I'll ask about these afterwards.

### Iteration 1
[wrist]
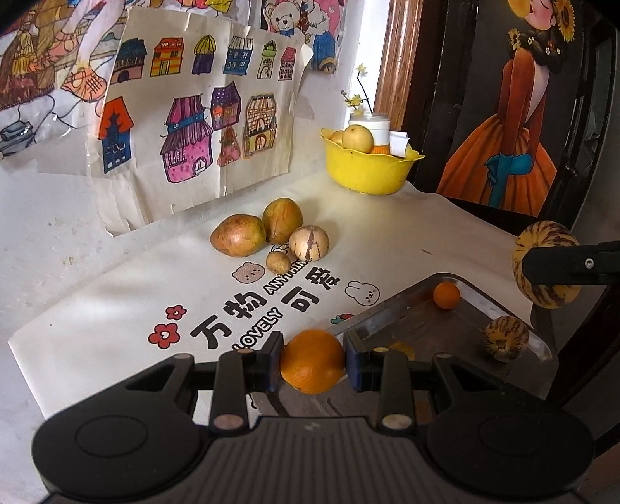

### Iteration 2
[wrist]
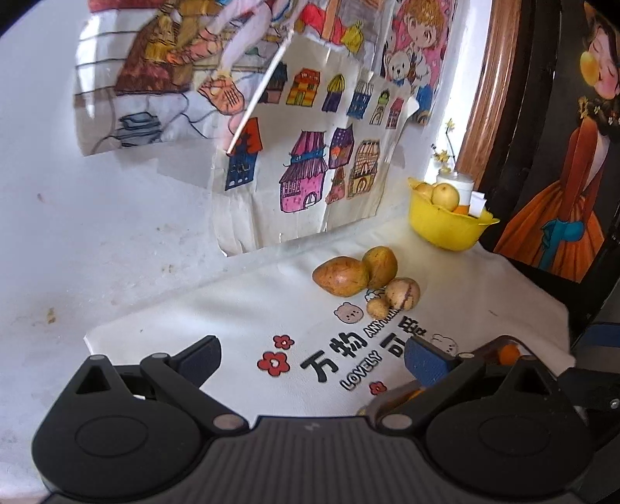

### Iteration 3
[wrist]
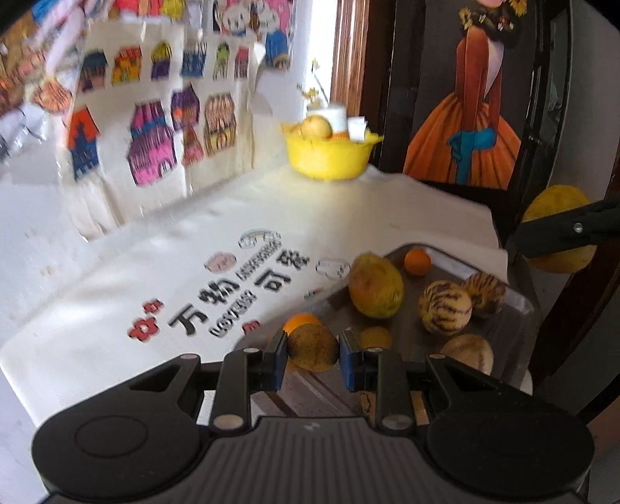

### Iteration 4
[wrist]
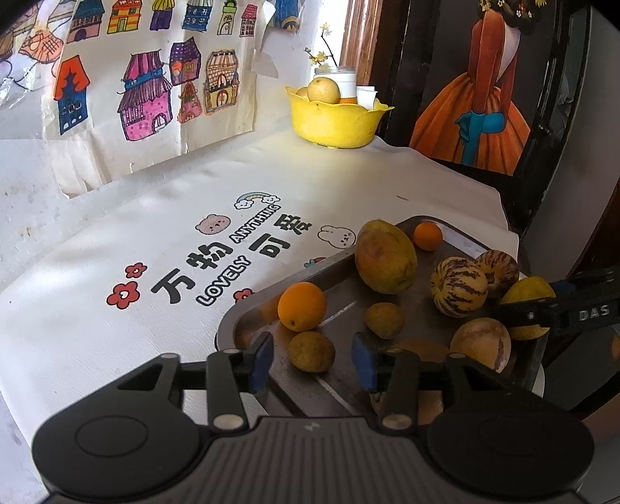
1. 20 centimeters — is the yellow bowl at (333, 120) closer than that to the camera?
no
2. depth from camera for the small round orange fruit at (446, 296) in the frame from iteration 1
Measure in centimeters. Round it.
Approximately 31 centimeters.
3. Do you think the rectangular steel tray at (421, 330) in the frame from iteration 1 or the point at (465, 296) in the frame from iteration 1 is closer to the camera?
The rectangular steel tray at (421, 330) in the frame from iteration 1 is in front.
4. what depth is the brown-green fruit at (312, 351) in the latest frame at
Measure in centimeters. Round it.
17 centimeters or so.
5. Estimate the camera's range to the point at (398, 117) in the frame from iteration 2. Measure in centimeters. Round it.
I'd estimate 45 centimeters.
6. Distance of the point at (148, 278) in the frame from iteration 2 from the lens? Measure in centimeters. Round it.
Roughly 28 centimeters from the viewpoint.
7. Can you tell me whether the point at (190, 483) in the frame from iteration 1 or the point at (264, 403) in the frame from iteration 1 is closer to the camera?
The point at (190, 483) in the frame from iteration 1.
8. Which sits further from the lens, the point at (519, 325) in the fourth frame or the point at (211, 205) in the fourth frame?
It would be the point at (211, 205) in the fourth frame.
